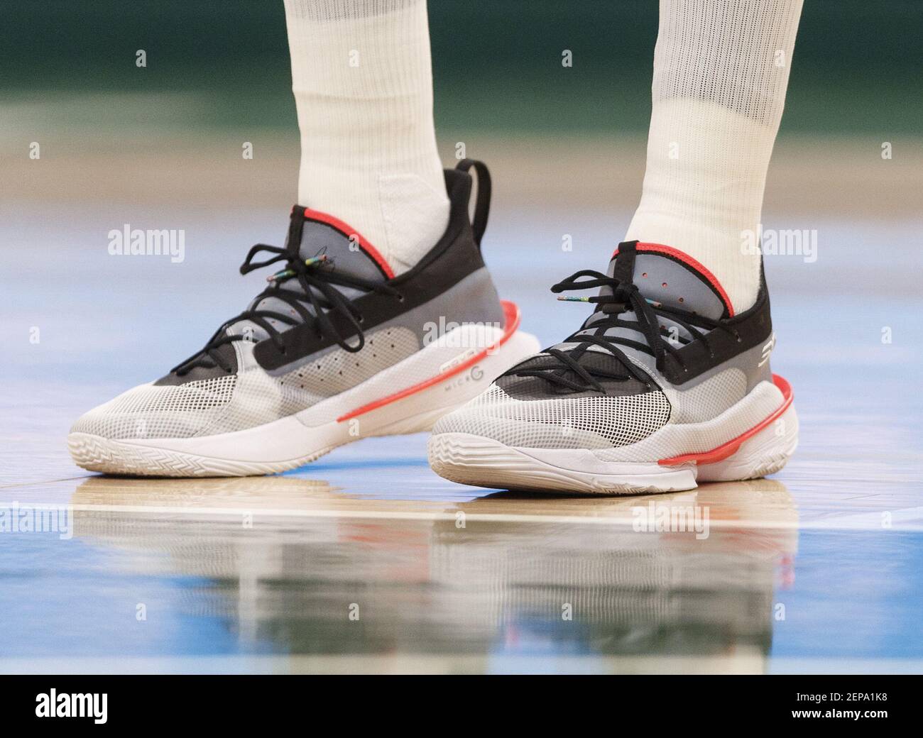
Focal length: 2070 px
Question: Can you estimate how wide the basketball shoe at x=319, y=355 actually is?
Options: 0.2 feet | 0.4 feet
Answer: 0.4 feet

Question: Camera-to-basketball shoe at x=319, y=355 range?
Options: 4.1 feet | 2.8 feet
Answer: 4.1 feet

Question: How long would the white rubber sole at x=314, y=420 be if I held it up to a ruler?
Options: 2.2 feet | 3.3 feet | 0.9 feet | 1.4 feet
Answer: 0.9 feet

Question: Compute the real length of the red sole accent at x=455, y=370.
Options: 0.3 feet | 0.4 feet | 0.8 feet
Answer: 0.4 feet

